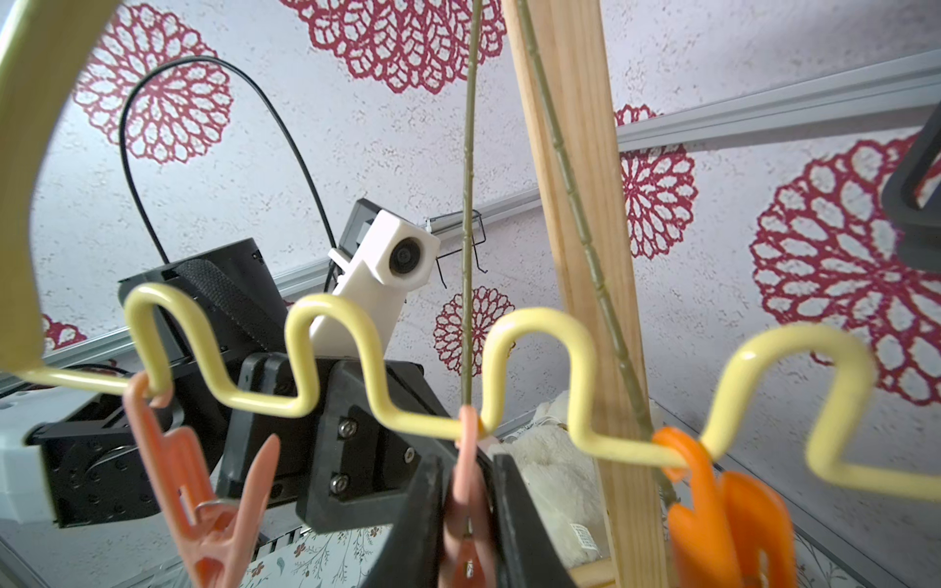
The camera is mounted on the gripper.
(1) With respect to the orange clothespin at (736, 525), does a leftward slide of the gripper in the camera image move it toward it or away from it? Answer in JSON.
Solution: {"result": "away from it"}
(2) If the pink clothespin at (213, 527) drifted to the left in the image, would it gain clearance from the red flower at (831, 276)? Answer in JSON.
Solution: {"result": "yes"}
(3) Which of the pink clothespin at (213, 527) or the red flower at (831, 276) would a right-to-left scan of the image pass over first? Answer in JSON.
Solution: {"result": "the red flower"}
(4) If the centre marker had to be moved to sit on the orange clothespin at (736, 525), should the marker go left or right? Answer in JSON.
Solution: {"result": "right"}
